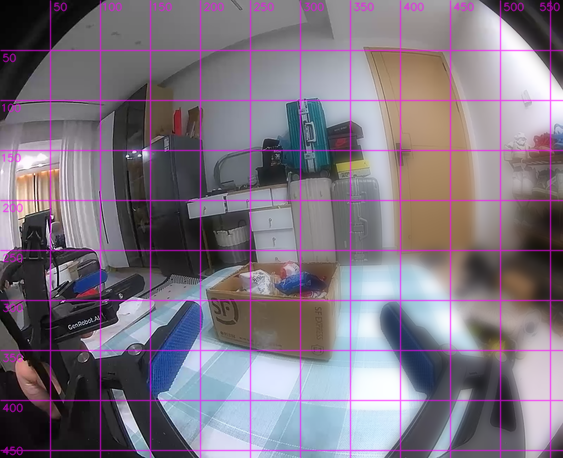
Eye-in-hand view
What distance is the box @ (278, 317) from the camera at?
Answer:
Around 0.32 m.
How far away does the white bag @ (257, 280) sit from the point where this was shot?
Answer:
Around 0.41 m.
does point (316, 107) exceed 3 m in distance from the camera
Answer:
No.
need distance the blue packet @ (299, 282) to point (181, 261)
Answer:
Around 2.32 m.
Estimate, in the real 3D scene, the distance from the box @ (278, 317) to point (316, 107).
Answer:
Around 1.85 m.
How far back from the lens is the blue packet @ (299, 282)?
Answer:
Around 0.37 m.
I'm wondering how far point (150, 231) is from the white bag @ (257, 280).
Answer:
Around 2.72 m.
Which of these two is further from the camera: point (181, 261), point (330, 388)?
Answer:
Point (181, 261).
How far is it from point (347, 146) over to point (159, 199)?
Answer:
Around 2.13 m.
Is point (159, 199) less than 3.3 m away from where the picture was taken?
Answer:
Yes.
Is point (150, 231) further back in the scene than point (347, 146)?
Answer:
Yes.
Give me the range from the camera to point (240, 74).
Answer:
Around 2.07 m.
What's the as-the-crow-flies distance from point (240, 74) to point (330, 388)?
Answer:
Around 3.07 m.
